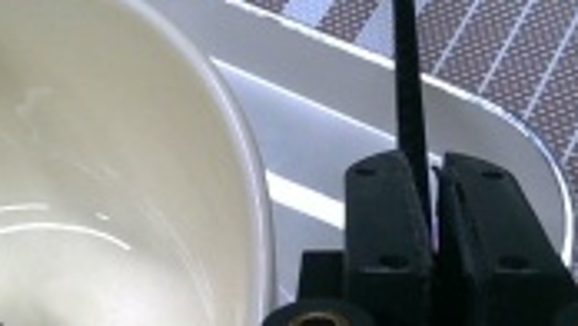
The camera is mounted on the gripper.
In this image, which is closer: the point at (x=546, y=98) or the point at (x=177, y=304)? point at (x=177, y=304)
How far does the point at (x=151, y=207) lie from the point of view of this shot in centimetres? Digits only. 14.4
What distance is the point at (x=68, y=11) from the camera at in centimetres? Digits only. 12.2
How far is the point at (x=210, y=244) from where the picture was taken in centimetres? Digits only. 13.3
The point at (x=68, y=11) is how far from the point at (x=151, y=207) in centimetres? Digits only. 4.1
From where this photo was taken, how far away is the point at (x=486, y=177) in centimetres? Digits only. 9.6
